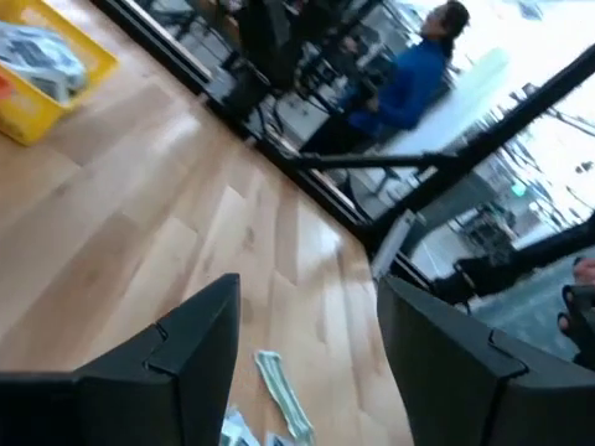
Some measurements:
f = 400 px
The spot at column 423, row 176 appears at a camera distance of 74.7 centimeters.
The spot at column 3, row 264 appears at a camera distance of 23.5 centimeters.
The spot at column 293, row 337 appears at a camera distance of 42.1 centimeters.
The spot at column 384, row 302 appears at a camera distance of 9.7 centimeters.
